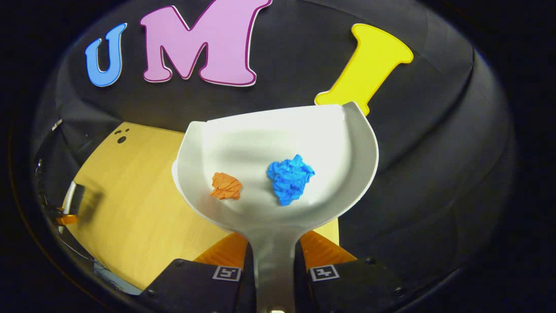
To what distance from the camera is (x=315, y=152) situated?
164mm

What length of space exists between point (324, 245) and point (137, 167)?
0.54 meters

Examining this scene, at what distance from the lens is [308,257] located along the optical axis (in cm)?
8.1

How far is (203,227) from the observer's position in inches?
11.93

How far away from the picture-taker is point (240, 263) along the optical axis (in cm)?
7.6

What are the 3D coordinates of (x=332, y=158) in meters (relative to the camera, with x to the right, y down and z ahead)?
(0.056, 0.002, 0.160)

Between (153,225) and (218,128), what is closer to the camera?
(218,128)

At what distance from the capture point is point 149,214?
0.919 feet

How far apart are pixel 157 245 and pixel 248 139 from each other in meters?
0.35

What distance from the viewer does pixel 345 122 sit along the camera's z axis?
167 mm

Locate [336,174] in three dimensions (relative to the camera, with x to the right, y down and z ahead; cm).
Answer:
(5.9, 2.0, 15.3)

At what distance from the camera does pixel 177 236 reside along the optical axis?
26.9 cm

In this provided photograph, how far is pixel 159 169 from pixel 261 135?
398 mm

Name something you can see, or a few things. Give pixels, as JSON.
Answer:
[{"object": "dustpan", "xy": [277, 141]}]

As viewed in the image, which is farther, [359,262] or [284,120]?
[284,120]

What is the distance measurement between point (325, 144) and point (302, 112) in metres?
0.05

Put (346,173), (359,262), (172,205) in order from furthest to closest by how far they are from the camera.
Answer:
1. (172,205)
2. (346,173)
3. (359,262)

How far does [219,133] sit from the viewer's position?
0.594 feet
